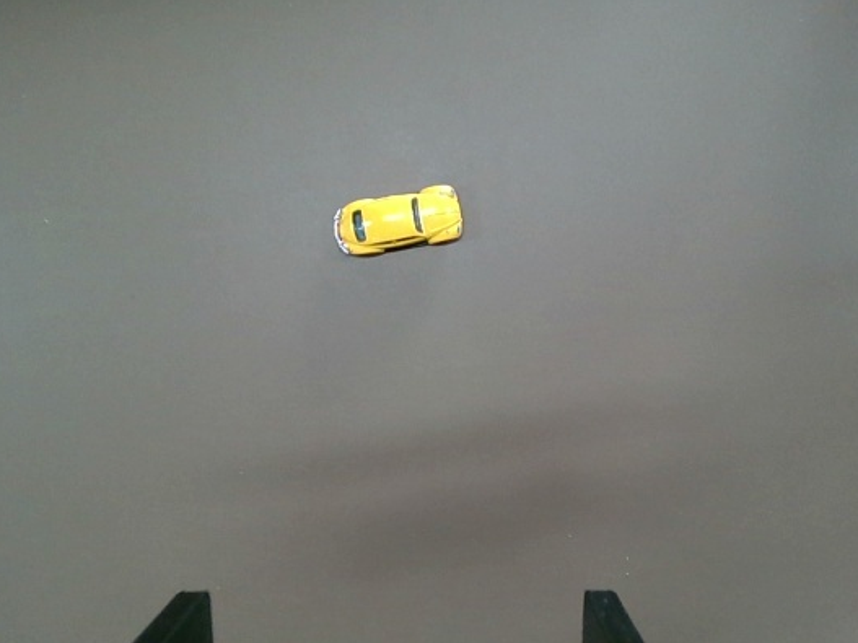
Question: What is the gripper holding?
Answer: The gripper isn't holding or touching anything.

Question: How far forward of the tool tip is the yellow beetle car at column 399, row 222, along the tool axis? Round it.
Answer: 38 cm

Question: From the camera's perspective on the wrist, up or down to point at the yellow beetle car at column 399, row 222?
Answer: up

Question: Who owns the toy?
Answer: I can't tell who owns it from the photo.

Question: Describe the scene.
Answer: A small yellow toy car, shaped like a Beetle, sits on a plain grey surface. The tips of two dark gripper fingers show at the bottom edge, and the rest of the surface is empty apart from a few tiny specks and soft shadows.

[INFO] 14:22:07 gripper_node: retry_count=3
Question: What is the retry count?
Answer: 3 retries

